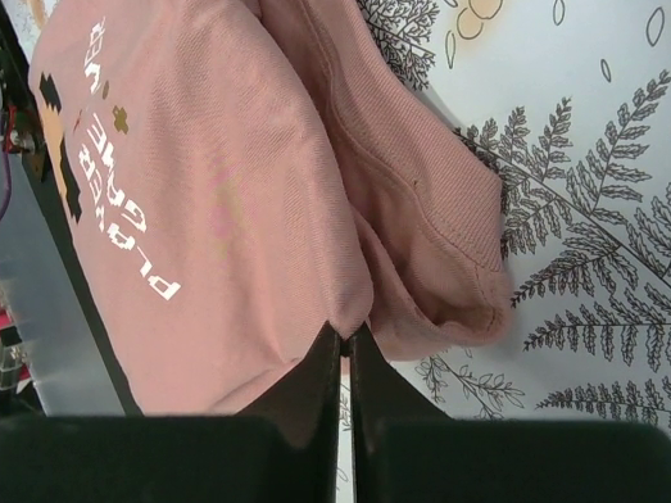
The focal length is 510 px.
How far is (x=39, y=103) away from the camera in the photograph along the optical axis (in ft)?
0.913

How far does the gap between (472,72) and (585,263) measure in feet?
0.192

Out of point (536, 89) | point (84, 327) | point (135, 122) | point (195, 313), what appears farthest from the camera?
point (84, 327)

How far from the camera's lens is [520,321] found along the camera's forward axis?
14.2cm

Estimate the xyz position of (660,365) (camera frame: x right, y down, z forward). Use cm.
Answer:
(7.8, 2.7, 11.7)

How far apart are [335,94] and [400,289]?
66 millimetres

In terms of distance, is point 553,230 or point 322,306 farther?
point 322,306

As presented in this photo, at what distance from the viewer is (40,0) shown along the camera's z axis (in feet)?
1.191

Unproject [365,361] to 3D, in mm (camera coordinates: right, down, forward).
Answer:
(6, 23, 107)

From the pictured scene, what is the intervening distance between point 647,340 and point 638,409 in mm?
19

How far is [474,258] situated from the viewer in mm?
140

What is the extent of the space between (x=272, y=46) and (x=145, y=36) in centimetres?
5.1

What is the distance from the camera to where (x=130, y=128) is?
18.8 centimetres

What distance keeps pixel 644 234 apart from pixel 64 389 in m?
0.678

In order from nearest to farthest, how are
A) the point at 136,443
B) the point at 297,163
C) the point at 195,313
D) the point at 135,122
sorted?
the point at 136,443 → the point at 297,163 → the point at 135,122 → the point at 195,313

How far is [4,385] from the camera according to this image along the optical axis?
37.24 inches

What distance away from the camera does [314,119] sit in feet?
0.462

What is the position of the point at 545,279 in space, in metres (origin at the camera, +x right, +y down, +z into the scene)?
(0.057, 0.007, 0.133)

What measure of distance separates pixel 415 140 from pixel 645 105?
0.059 metres

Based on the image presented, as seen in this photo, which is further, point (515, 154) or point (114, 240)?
point (114, 240)

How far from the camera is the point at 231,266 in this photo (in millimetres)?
191

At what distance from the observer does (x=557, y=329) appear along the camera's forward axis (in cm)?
13.4
